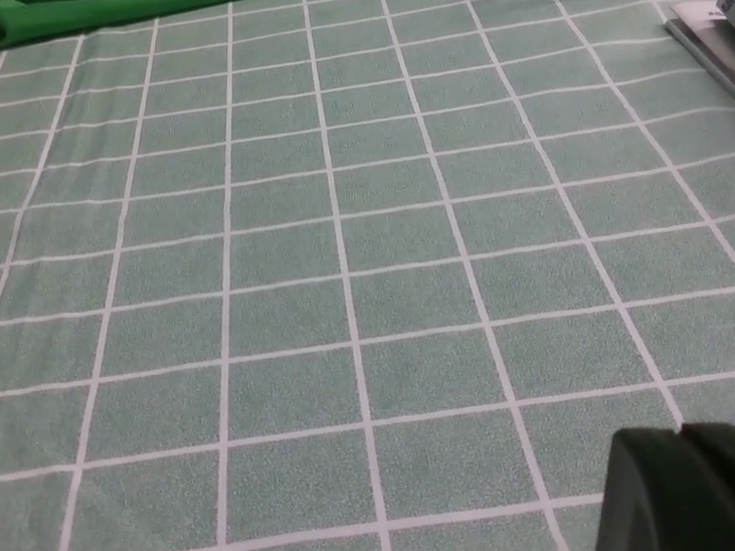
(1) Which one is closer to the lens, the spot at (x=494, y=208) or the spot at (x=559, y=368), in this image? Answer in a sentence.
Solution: The closer one is the spot at (x=559, y=368).
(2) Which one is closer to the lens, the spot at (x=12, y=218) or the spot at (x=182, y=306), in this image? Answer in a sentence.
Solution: The closer one is the spot at (x=182, y=306).
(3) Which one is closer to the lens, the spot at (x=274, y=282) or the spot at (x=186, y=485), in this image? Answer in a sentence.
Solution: The closer one is the spot at (x=186, y=485).
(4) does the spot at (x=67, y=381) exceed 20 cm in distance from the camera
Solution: Yes.
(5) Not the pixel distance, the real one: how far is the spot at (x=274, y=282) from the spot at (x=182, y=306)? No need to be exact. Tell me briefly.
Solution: Best guess: 4 cm.
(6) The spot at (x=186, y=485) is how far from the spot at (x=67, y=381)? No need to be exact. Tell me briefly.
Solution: ~7 cm
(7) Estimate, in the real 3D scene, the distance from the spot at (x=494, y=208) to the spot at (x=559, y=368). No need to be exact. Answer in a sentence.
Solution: That's roughly 10 cm.
